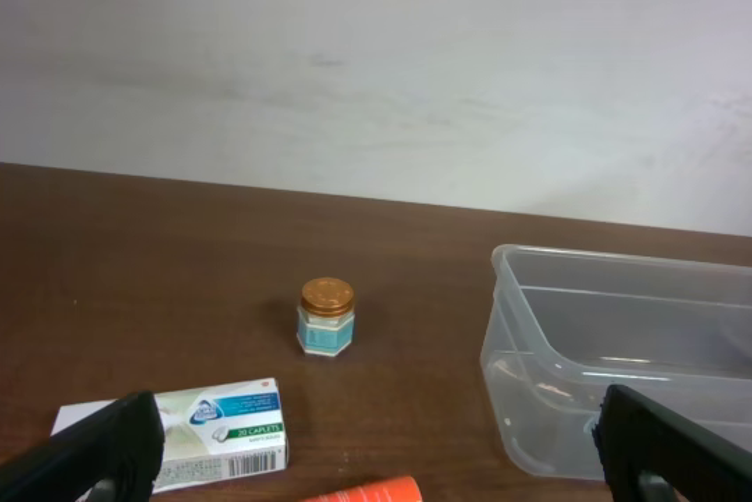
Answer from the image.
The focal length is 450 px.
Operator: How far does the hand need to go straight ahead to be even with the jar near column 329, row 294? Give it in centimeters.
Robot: 21.9 cm.
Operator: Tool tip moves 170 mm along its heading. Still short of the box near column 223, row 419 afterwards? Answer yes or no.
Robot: No.
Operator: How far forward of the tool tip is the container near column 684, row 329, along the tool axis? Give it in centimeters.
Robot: 23.4 cm.
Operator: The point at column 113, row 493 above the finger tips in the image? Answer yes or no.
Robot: No.
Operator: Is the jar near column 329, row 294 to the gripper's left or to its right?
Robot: Left.
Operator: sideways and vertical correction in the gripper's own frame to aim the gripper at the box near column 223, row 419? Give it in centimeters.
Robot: Left: 9.3 cm; down: 12.9 cm.
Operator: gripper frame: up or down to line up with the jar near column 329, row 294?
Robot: Down.
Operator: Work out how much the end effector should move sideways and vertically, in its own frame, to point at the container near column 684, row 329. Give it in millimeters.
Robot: Right: 248 mm; down: 148 mm.
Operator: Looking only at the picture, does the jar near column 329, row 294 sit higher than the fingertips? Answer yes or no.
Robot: Yes.
